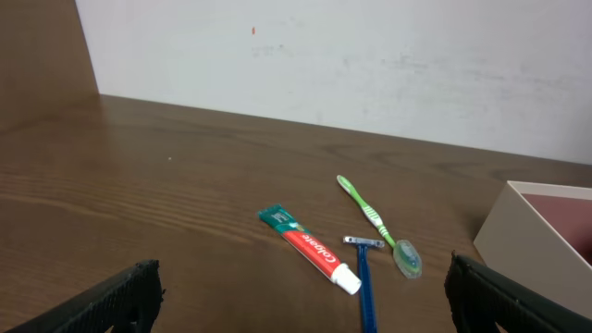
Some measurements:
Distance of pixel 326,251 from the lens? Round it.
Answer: The depth is 30 cm.
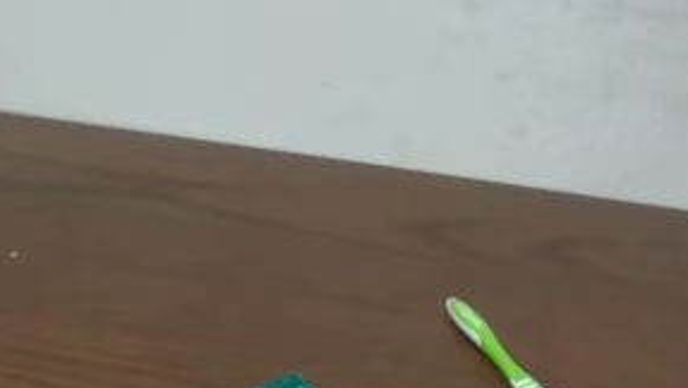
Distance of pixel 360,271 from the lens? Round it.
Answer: The depth is 48 cm.
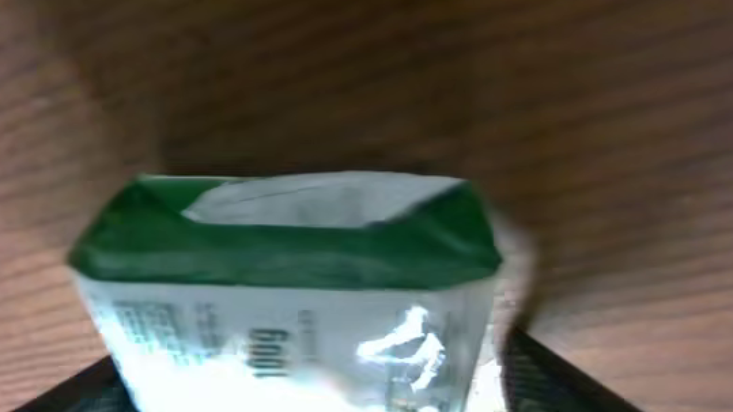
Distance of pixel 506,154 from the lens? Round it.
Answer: The depth is 7 cm.
